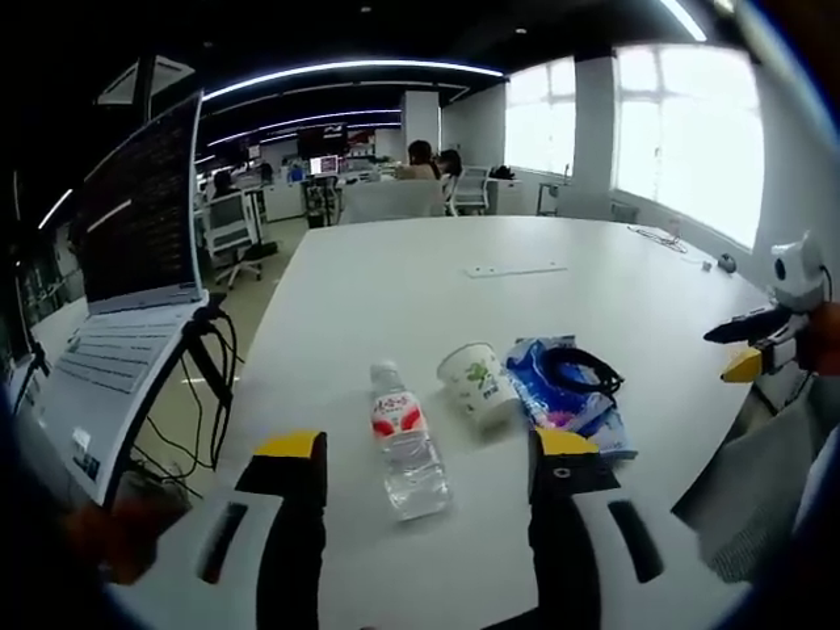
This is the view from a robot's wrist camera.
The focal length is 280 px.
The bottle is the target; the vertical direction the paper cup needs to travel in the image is down.
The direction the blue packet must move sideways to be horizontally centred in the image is left.
